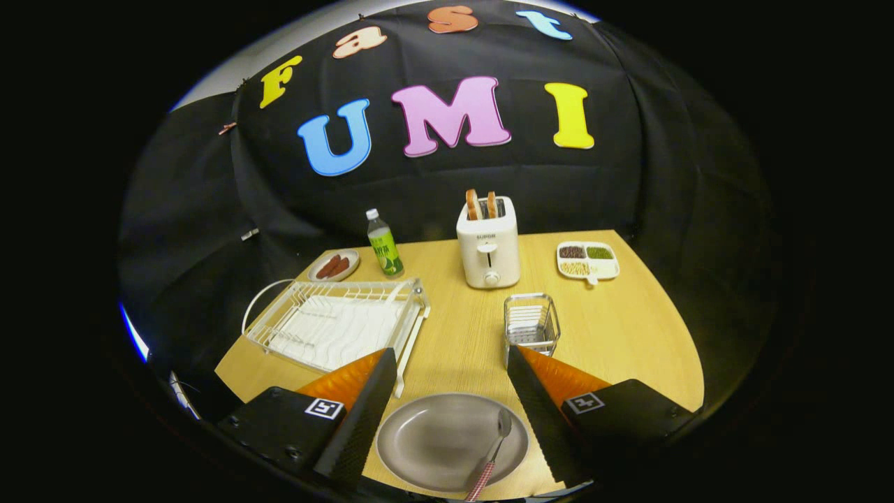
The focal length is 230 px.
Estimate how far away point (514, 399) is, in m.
0.26
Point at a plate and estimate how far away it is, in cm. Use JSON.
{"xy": [349, 252], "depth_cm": 75.0}
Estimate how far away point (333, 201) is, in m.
0.76
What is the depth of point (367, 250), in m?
0.79
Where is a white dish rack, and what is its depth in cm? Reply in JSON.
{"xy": [330, 322], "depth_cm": 46.1}
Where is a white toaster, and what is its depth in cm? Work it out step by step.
Location: (489, 236)
Opposite edges: (460, 246), (518, 239)
Apparent size = sqrt((518 - 460)^2 + (246 - 239)^2) = 58 px
True size: about 11.2 cm
Distance from the camera = focal length * true size / apparent size = 230 * 11.2 / 58 = 44.4 cm
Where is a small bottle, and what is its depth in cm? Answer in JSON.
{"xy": [380, 231], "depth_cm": 52.8}
